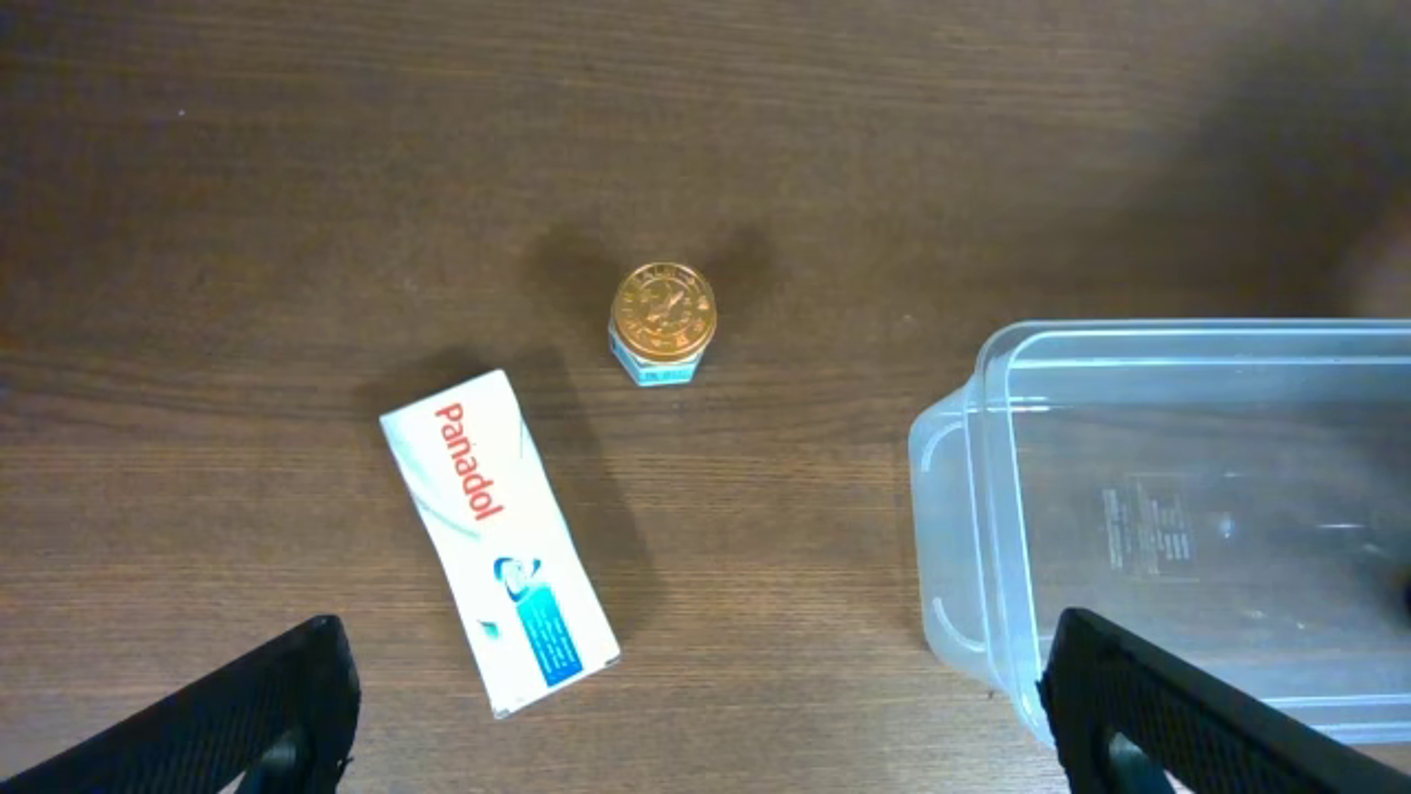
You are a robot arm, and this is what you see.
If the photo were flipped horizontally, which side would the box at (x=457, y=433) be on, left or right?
Right.

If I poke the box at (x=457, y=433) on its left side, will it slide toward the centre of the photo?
Yes.

